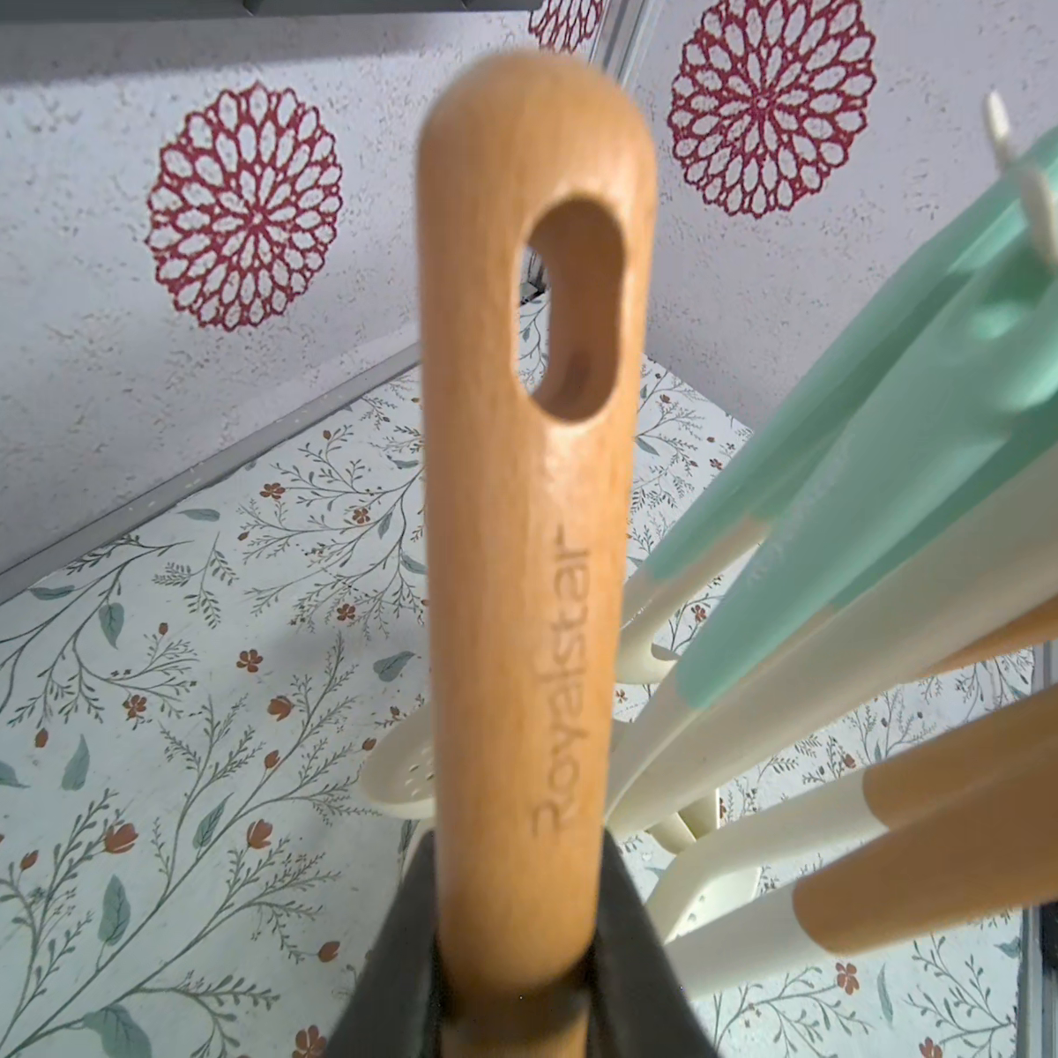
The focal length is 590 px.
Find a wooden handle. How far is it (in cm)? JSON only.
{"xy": [537, 167], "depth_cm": 4.5}
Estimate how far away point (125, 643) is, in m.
0.398
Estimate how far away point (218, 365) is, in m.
0.473
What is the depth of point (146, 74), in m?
0.322
